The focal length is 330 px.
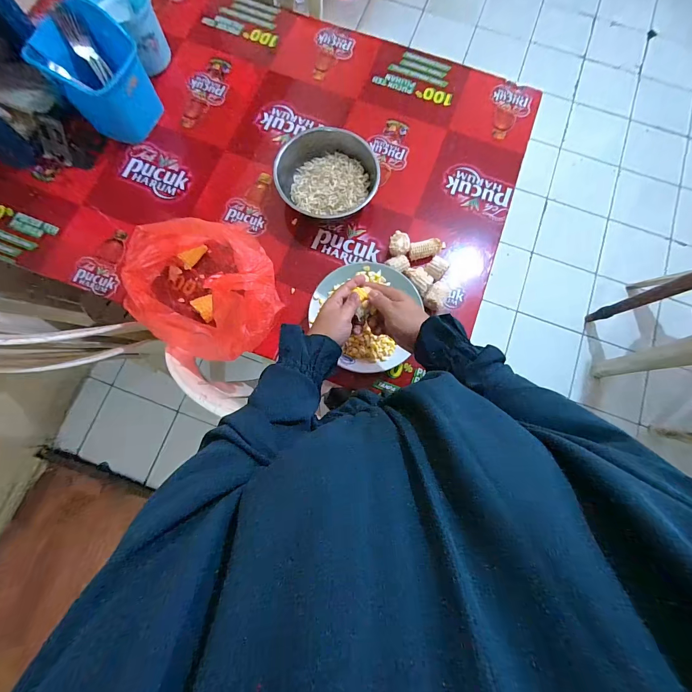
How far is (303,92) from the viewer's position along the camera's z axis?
73.5 cm

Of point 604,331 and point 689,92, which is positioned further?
point 689,92

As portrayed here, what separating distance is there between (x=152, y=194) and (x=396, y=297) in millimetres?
572

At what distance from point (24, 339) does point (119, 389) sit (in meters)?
0.945

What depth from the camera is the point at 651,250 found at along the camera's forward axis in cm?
156.9

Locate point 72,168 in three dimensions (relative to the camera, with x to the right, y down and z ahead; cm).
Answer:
(-56.4, -36.5, 67.1)

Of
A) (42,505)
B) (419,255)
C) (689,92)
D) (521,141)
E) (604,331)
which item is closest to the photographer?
(419,255)

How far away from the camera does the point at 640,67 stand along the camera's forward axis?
1.639 meters

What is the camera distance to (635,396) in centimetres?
132.6

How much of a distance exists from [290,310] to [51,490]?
4.240ft

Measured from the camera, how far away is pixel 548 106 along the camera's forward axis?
5.367 feet

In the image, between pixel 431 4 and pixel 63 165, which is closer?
pixel 63 165

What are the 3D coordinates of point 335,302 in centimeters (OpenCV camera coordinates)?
(-1.5, -6.5, 48.4)

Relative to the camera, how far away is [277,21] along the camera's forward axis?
0.763 meters

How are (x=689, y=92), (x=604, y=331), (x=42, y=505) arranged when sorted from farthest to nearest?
1. (x=689, y=92)
2. (x=604, y=331)
3. (x=42, y=505)

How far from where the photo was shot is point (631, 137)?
1605 mm

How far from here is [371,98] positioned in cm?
71.4

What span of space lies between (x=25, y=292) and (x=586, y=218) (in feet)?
6.529

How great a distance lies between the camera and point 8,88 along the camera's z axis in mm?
610

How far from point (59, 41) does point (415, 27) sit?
1.703 m

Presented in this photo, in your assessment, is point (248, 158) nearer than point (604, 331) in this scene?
Yes

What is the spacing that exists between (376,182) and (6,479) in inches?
61.83

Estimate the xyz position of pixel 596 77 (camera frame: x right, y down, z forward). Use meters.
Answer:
(1.269, -1.362, 1.654)
